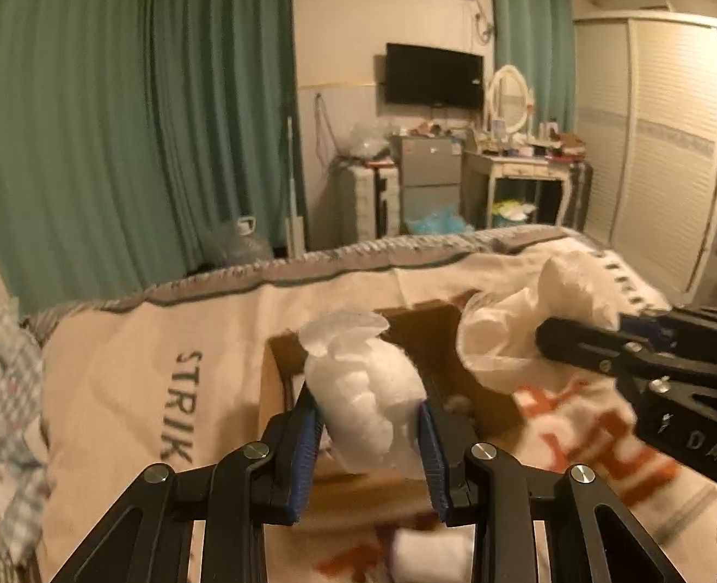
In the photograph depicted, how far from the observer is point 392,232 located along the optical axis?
1940mm

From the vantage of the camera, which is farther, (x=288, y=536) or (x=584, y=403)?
(x=584, y=403)

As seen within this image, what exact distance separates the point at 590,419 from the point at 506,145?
212.6 cm

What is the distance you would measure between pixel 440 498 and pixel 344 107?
2206 mm

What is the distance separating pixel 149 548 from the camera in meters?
0.04

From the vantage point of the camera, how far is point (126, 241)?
1.27 meters

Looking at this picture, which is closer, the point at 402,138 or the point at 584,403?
the point at 584,403

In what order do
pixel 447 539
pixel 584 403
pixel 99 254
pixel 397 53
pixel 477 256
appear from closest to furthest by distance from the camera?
pixel 447 539
pixel 584 403
pixel 477 256
pixel 99 254
pixel 397 53

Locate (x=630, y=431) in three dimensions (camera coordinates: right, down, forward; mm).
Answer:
(288, 146, 246)

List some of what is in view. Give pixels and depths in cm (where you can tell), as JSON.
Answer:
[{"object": "wardrobe", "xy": [654, 144]}, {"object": "white sock", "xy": [433, 558], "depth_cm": 19.5}, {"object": "open cardboard box", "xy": [439, 335], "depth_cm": 38.8}]

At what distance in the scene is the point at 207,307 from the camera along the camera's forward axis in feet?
1.80

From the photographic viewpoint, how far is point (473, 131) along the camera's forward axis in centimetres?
201.9

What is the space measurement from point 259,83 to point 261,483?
2.24 metres

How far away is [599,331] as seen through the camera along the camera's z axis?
11.3cm

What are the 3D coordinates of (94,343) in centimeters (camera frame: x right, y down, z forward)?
(-42.6, 7.9, 41.3)

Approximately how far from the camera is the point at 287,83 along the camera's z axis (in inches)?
70.61

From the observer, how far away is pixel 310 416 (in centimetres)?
9.1

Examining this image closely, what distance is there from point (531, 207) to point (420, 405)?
2.57 meters
